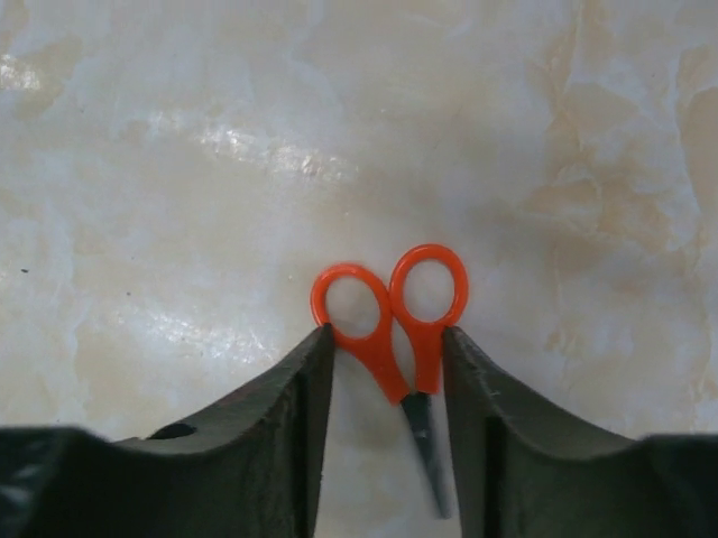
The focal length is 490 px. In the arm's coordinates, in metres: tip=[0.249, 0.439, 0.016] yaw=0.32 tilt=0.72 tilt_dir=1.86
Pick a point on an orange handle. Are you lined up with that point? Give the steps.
Orange handle: pixel (425, 331)
Spot straight below the gripper: (387, 336)
Offset right in the picture ≈ 0.012 m
Offset up in the picture ≈ 0.002 m
Picture right, in the arm's axes = (cos(yaw), sin(yaw)) = (cos(0.32), sin(0.32)) = (0.949, 0.315)
Picture up, in the arm's axes = (-sin(yaw), cos(yaw)) = (-0.315, 0.949)
Move = offset right · picture right + offset up · picture up = 0.012 · (0.949, 0.315) + 0.002 · (-0.315, 0.949) = (0.011, 0.006) m
Goal = tip + move = (0.249, 0.439) + (0.011, 0.006) = (0.260, 0.445) m
Distance to move = √(0.011² + 0.006²) = 0.013 m
Lined up (within 0.02 m)? 0.013 < 0.02, so yes
